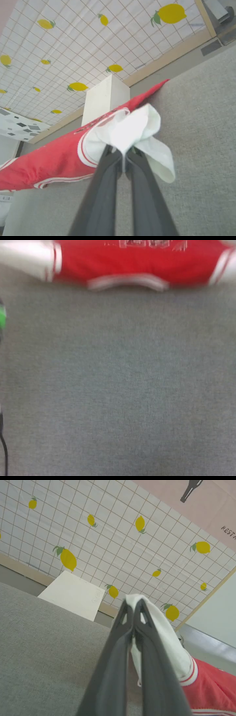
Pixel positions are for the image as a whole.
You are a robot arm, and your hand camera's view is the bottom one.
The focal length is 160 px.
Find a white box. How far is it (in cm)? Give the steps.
Pixel: (72, 595)
Edges: (51, 583), (100, 604)
Span in the image = √((100 − 51)² + (604 − 583)²) = 53 px
Physical span ≈ 21.8 cm
Depth = focal length × physical span / span in the image = 160 × 21.8 / 53 = 65.8 cm
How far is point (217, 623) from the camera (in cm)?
112.8
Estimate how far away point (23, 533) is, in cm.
67.7
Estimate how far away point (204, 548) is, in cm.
67.7
